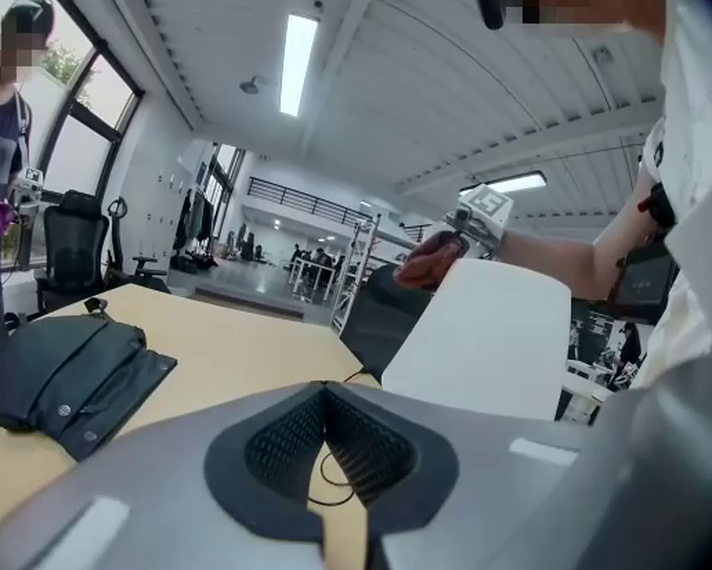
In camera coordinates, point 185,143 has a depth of 221.1 cm.
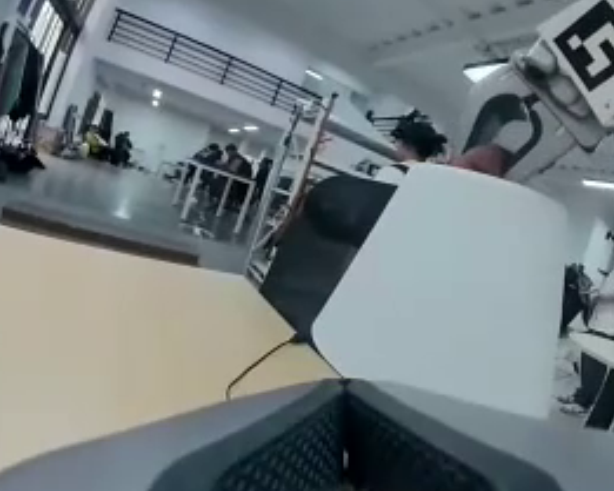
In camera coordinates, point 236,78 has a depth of 455.1 cm.
